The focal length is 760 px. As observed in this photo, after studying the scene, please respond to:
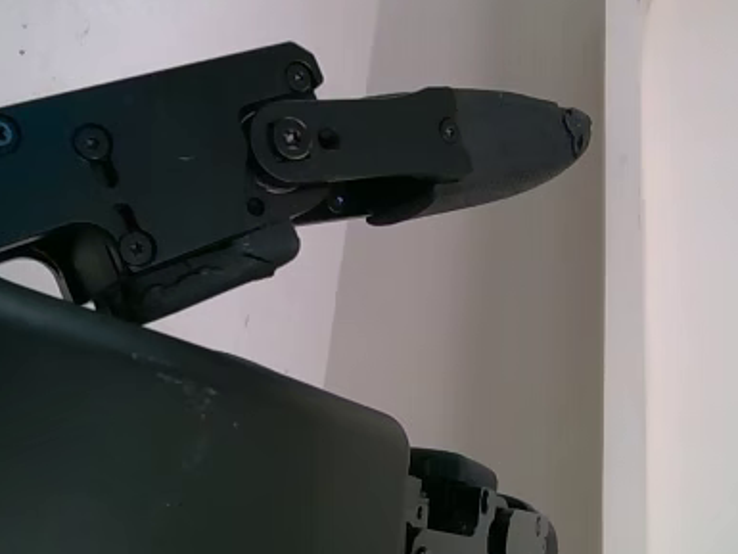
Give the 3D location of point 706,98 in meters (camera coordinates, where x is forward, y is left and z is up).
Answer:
(0.976, -0.439, 0.232)

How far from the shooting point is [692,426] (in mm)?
881

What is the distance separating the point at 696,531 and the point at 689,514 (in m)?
0.02

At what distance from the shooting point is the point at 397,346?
1.07 meters

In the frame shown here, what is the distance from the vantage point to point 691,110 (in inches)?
38.56

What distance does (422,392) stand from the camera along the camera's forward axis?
3.427 feet

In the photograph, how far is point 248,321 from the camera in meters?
0.57

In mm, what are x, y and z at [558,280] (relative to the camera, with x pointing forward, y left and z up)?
(1014, -253, -4)

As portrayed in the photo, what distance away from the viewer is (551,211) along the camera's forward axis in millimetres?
1039

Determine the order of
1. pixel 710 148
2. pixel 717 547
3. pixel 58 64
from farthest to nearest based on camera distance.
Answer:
pixel 710 148 > pixel 717 547 > pixel 58 64

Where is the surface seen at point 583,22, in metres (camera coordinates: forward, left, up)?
(1.090, -0.315, 0.374)

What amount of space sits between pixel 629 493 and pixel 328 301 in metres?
0.35

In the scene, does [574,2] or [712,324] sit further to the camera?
[574,2]

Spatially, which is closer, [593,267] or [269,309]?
[269,309]

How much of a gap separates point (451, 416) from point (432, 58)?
548 millimetres

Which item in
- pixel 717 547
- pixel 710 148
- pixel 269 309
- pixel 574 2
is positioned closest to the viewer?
pixel 269 309

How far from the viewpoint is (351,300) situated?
1116 millimetres

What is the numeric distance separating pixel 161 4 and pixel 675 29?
32.34 inches

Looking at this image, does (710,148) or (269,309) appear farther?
(710,148)

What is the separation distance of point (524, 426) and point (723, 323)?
0.889ft

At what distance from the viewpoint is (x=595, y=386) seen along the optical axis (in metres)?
0.96

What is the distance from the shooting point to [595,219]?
101.4 centimetres

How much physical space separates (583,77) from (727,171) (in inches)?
9.62
